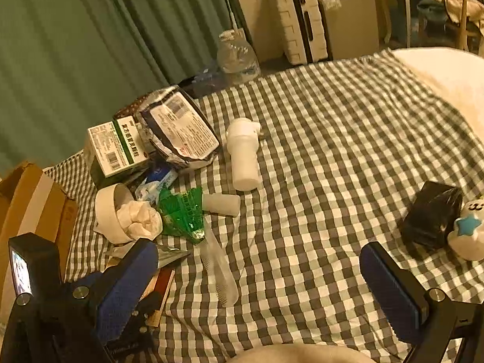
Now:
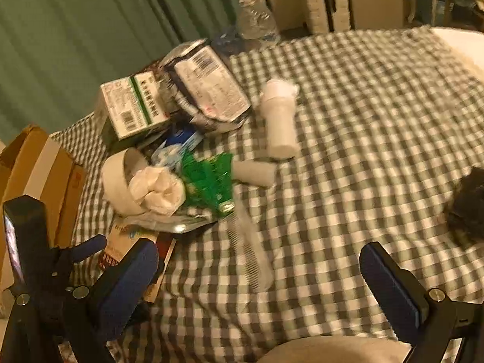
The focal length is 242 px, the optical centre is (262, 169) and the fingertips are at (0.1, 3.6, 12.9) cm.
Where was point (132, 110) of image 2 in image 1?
[116, 151]
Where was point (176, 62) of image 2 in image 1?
[152, 108]
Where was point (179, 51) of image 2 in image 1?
[154, 97]
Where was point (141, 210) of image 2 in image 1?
[127, 239]
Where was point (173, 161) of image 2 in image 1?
[153, 196]
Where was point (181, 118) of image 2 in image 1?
[159, 158]
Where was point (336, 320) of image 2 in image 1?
[296, 330]
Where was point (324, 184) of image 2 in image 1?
[283, 210]
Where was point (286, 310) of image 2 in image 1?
[251, 322]
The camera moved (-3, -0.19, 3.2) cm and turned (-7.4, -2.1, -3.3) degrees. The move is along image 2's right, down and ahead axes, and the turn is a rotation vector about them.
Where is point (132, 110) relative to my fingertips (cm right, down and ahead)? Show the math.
Match in image 1: (116, 151)
Lens distortion: too large to triangulate
Estimated depth ≈ 25.8 cm
Right of the camera ≈ -15.9 cm
Down from the camera ≈ -7.2 cm
Offset = (right, down, depth) − fingertips = (-15.9, -7.2, 25.8) − (0.1, 3.6, 12.9) = (-16.0, -10.8, 12.9) cm
Is that point where the fingertips would close? no
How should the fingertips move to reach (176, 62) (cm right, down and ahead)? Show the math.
Match in image 1: (152, 108)
Lens distortion: too large to triangulate
Estimated depth ≈ 25.0 cm
Right of the camera ≈ -10.1 cm
Down from the camera ≈ -12.5 cm
Offset = (right, down, depth) − fingertips = (-10.1, -12.5, 25.0) − (0.1, 3.6, 12.9) = (-10.2, -16.1, 12.1) cm
Is that point where the fingertips would close? no
